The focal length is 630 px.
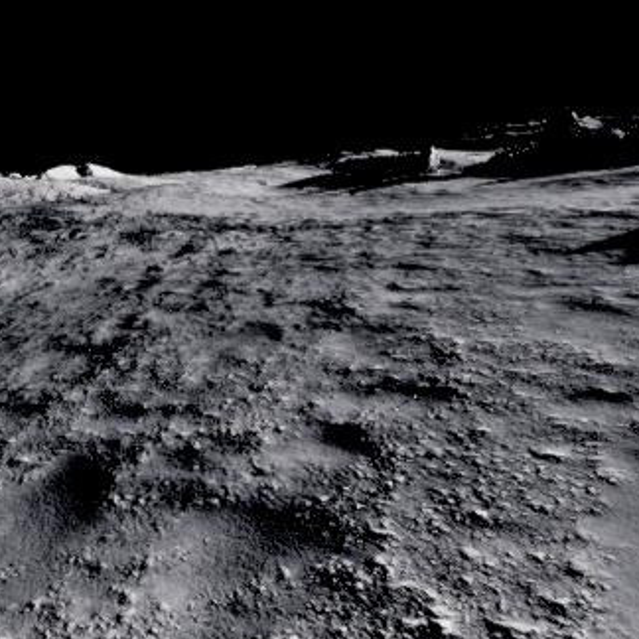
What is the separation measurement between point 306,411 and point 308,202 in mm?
32300

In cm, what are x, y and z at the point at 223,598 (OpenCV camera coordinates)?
(-48, 135, 340)

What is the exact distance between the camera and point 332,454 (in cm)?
476

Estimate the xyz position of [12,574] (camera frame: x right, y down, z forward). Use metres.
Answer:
(-1.74, 1.41, 3.83)

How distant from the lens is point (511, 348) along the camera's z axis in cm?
652

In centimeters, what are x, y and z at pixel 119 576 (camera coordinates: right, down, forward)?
(-109, 136, 367)

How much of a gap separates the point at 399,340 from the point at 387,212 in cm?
2013

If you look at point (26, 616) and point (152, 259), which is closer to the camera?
point (26, 616)

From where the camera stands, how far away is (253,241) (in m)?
20.0

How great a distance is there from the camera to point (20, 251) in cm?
2364

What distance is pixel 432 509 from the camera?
12.9 ft

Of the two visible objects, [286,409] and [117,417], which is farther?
[117,417]

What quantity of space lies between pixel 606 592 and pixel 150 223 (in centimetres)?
2722

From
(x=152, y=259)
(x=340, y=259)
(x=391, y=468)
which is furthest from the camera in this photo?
(x=152, y=259)

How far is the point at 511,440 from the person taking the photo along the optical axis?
462 cm

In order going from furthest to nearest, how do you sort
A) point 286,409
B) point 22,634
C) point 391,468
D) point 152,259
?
1. point 152,259
2. point 286,409
3. point 391,468
4. point 22,634

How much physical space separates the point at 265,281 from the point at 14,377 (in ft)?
17.3

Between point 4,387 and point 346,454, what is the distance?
4891 mm

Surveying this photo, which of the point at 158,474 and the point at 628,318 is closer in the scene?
the point at 158,474

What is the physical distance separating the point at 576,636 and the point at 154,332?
743cm

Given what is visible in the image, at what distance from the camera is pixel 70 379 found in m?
7.57

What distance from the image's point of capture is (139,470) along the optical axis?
16.1ft

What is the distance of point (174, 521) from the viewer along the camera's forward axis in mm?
4146
